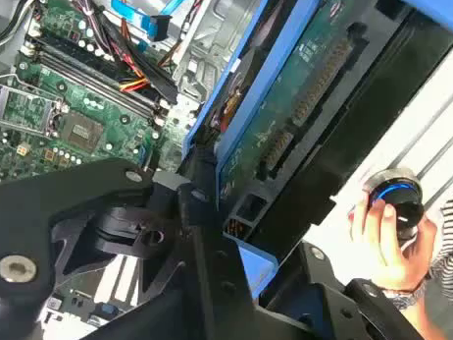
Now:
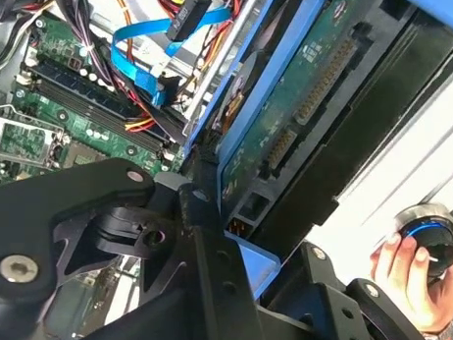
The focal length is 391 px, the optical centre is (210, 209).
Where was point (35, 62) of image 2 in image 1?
[39, 33]
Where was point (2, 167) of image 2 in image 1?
[4, 136]
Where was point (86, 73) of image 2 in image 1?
[84, 44]
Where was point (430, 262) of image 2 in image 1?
[399, 220]
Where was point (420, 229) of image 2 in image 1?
[388, 190]
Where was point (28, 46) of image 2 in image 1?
[32, 20]
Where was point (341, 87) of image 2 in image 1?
moved
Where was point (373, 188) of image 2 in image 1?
hidden
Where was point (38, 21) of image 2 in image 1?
out of view
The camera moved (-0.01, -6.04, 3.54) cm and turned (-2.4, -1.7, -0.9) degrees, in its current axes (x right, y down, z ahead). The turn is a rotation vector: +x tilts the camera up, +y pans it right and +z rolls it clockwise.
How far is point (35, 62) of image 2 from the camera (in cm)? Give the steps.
In image 1: (39, 33)
Lens distortion: small
With the camera's turn undone = (39, 33) rotated by (2.4, 1.7, 0.9) degrees = (52, 13)
Disparity in y = 13 - 62 = -49 px
Pixels from centre = 13 - 209 = -196 px
Depth = (focal length · move down - pixels from centre · move ahead) / disparity = (391 · (-6.04) - (-196) · 3.54) / (-49) = (-2361.64 - (-693.84)) / (-49) = -1667.8 / (-49) = 34.0 cm
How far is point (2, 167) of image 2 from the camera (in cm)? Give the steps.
In image 1: (4, 136)
Lens distortion: small
With the camera's turn undone = (4, 136) rotated by (2.4, 1.7, 0.9) degrees = (18, 117)
Disparity in y = 117 - 167 = -50 px
Pixels from centre = 117 - 209 = -92 px
Depth = (focal length · move down - pixels from centre · move ahead) / disparity = (391 · (-6.04) - (-92) · 3.54) / (-50) = (-2361.64 - (-325.68)) / (-50) = -2035.96 / (-50) = 40.7 cm
